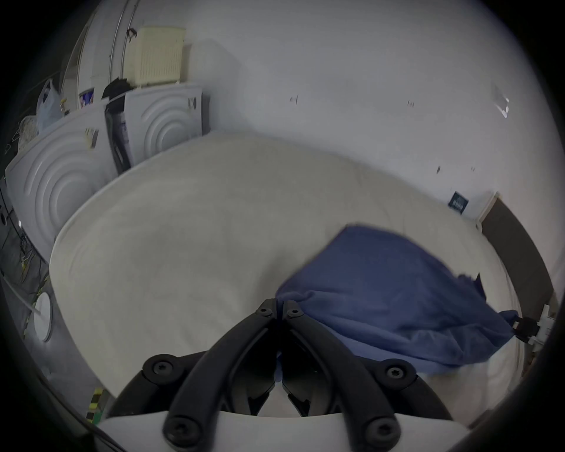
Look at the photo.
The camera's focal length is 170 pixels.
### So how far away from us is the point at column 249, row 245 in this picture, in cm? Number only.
30.5

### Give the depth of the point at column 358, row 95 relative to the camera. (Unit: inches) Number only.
26.0

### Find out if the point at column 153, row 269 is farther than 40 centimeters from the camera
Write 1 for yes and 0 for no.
0

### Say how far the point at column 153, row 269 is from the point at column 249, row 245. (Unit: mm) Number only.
187

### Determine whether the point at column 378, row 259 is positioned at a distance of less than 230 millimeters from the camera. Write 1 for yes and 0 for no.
0

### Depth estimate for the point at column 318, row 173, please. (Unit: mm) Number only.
583

